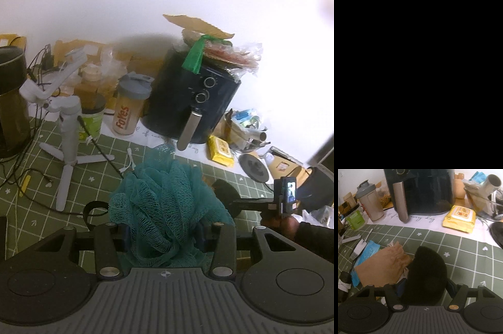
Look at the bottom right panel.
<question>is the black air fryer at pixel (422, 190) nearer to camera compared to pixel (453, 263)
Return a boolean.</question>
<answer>false</answer>
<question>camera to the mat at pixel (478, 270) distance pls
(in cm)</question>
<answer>17.7 centimeters</answer>
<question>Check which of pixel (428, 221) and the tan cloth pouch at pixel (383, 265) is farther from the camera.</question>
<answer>pixel (428, 221)</answer>
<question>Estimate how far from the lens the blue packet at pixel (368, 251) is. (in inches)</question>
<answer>8.9 inches</answer>
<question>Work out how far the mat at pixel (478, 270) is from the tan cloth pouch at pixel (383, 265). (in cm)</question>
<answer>20.9 centimeters</answer>
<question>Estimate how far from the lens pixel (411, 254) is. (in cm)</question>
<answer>23.6 centimeters</answer>
